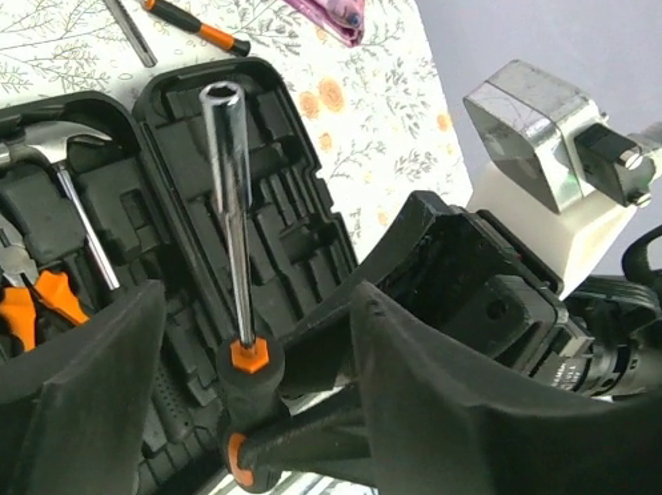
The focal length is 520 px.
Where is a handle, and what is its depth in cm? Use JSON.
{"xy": [17, 312], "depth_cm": 26.9}
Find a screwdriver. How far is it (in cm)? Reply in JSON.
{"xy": [156, 5], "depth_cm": 38.4}
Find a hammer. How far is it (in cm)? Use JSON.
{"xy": [41, 143], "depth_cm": 29.3}
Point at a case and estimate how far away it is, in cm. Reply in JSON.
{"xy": [145, 181], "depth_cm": 33.1}
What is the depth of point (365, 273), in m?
0.22
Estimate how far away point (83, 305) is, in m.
0.29
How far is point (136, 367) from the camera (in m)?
0.13
